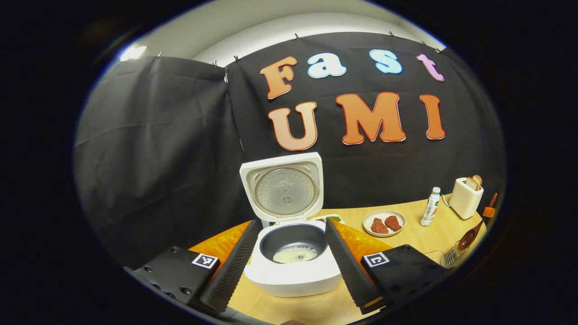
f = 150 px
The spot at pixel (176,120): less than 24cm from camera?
No.
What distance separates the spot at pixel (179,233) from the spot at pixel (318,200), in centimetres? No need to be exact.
Around 72cm.
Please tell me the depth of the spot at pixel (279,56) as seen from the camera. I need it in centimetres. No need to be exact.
Around 76cm.
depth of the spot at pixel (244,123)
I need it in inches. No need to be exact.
Around 41in.
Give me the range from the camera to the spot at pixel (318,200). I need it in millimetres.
Around 450mm.
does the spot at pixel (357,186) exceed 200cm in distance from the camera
No.
